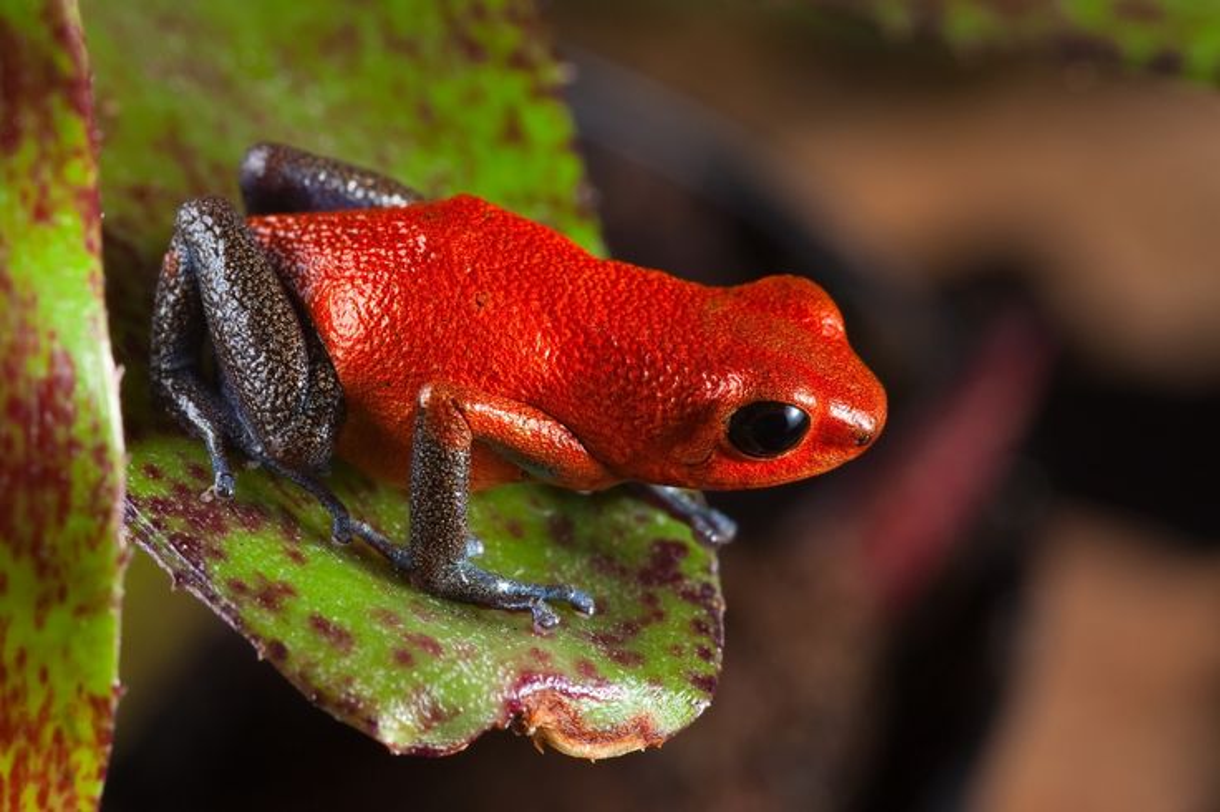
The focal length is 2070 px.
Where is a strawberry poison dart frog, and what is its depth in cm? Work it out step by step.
Pixel: (484, 363)
Edges: (156, 309), (877, 433)
Apparent span = sqrt((877 - 156)**2 + (433 - 309)**2) = 732 px
Physical span ~ 2.1 cm
Distance = focal length * physical span / apparent span = 2070 * 2.1 / 732 = 5.9 cm
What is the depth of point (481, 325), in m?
0.059
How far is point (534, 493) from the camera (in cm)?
6.1
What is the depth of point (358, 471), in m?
0.060
